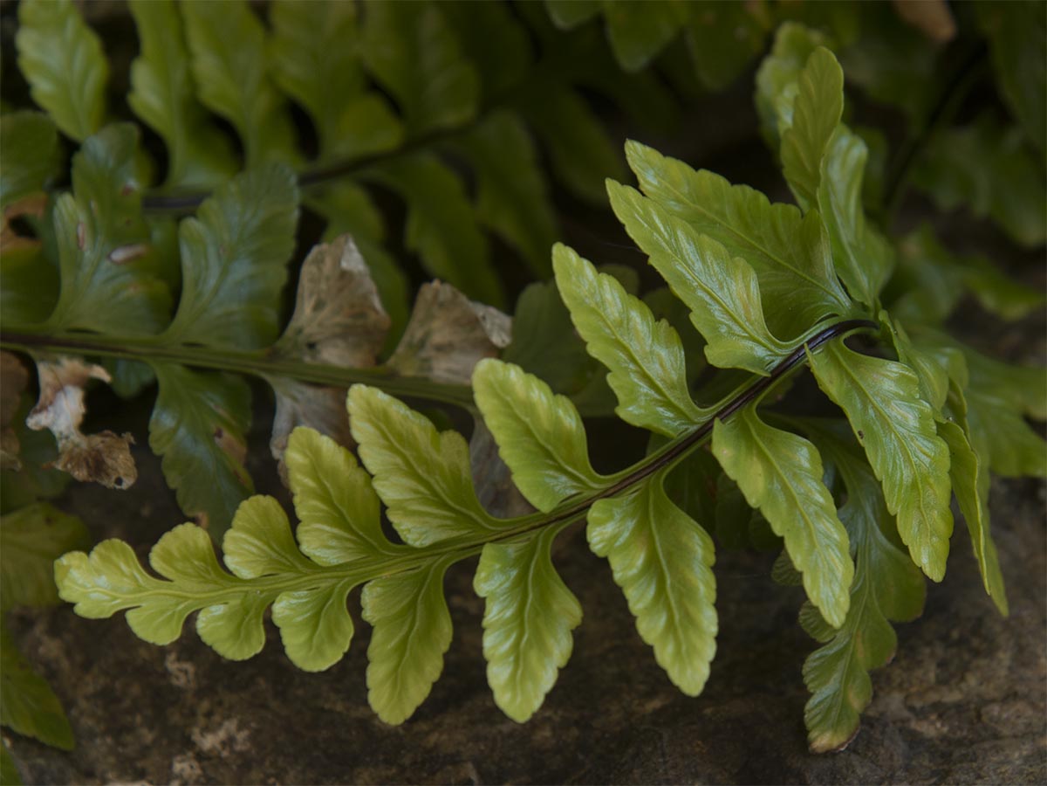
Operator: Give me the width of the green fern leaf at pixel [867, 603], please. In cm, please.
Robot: 1.2 cm
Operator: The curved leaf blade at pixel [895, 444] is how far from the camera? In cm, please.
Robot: 14.1 cm
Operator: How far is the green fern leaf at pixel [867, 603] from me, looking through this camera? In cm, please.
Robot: 15.2 cm
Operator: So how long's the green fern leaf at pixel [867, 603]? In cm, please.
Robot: 3.4 cm
